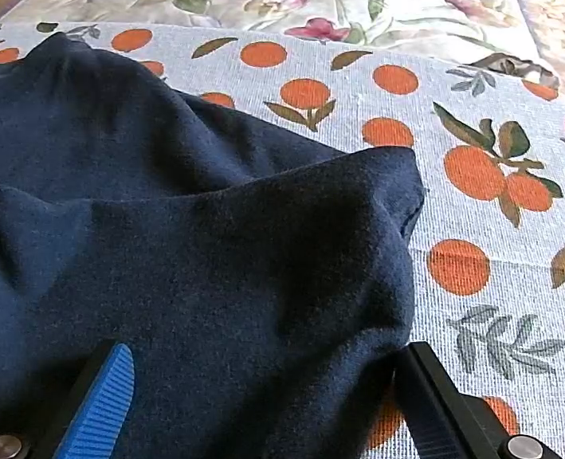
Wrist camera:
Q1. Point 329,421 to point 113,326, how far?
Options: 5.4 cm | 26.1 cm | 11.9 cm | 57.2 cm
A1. 5.4 cm

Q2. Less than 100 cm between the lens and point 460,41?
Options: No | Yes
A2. Yes

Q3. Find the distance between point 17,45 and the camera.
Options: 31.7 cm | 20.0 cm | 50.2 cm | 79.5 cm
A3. 20.0 cm

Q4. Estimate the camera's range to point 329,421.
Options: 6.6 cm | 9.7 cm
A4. 9.7 cm

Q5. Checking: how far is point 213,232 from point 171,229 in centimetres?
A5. 1.1 cm

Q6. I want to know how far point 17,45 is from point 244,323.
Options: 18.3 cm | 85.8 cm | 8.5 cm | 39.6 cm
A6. 18.3 cm

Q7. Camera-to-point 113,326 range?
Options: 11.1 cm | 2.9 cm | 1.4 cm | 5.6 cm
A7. 11.1 cm

